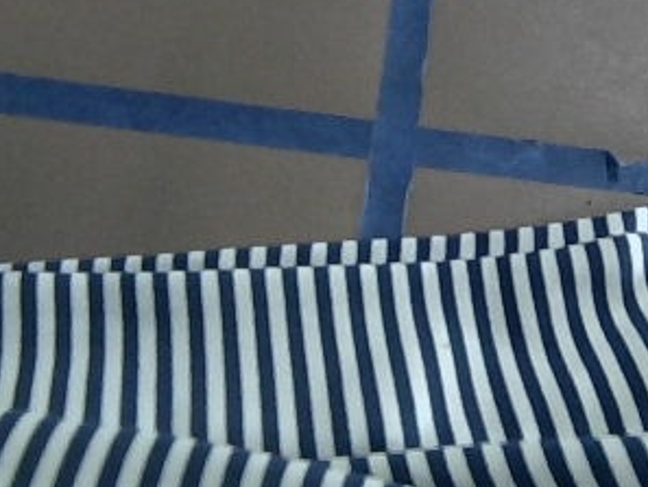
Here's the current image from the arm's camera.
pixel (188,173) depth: 22.0 centimeters
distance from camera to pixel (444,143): 22.2 centimeters
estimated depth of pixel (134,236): 21.5 centimeters
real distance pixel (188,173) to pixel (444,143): 5.5 centimeters
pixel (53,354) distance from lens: 19.8 centimeters
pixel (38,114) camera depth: 22.6 centimeters
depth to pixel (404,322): 19.9 centimeters
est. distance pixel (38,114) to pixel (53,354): 5.6 centimeters
